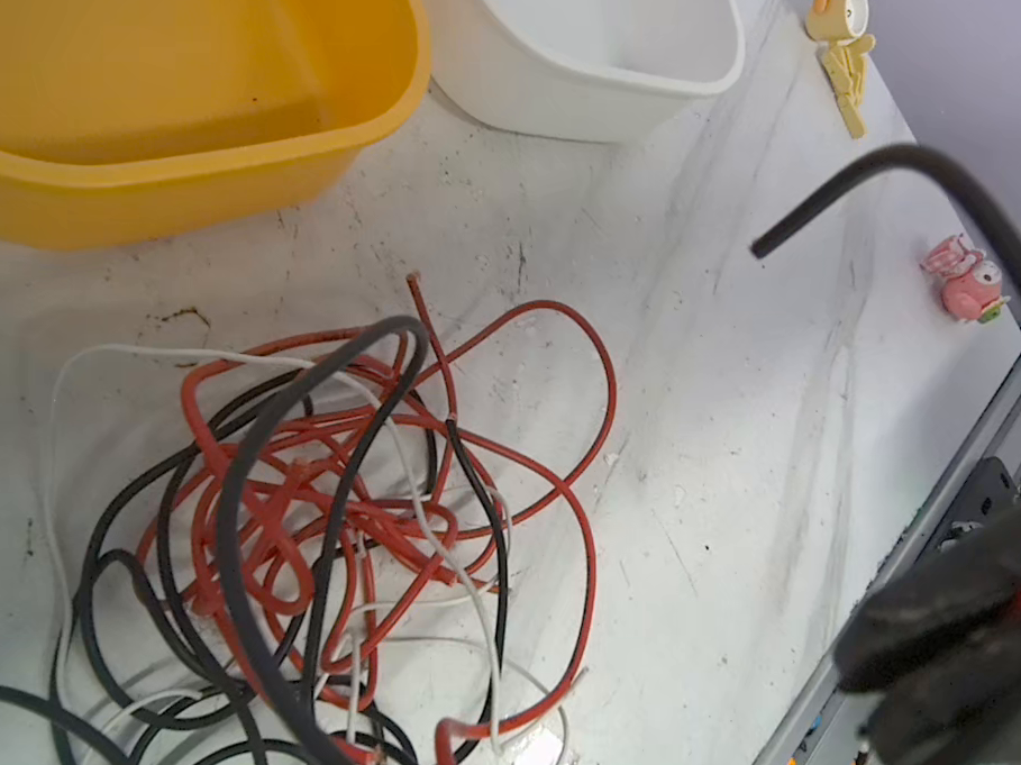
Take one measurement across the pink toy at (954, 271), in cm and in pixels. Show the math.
Physical span: about 5.7 cm
Endpoints: (935, 248), (990, 314)
Span in pixels = sqrt((990 - 935)^2 + (314 - 248)^2) = 86 px
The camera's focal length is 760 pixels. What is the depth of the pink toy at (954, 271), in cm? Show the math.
Distance = focal length * physical span / span in pixels = 760 * 5.7 / 86 = 50.4 cm
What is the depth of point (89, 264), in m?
0.245
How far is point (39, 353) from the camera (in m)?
0.232
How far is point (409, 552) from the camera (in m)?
0.264
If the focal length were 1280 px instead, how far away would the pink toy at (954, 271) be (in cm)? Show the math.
Distance = focal length * physical span / span in pixels = 1280 * 5.7 / 86 = 84.8 cm
